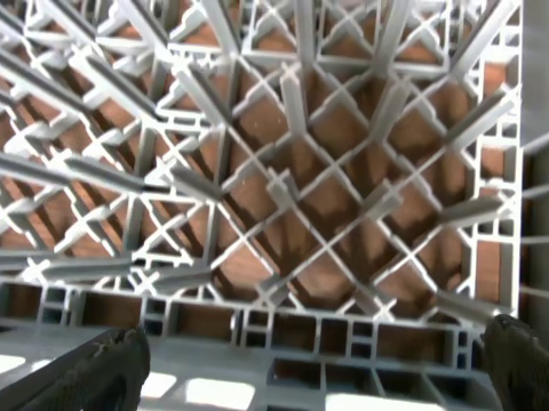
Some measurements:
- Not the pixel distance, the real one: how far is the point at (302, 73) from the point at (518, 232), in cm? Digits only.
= 18.4
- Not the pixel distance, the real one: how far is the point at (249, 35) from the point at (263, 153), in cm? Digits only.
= 9.0
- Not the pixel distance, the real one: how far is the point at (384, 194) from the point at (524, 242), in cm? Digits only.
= 12.6
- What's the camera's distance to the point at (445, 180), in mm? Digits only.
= 251
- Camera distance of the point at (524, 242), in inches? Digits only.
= 8.9
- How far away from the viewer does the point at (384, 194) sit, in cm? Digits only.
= 17.2
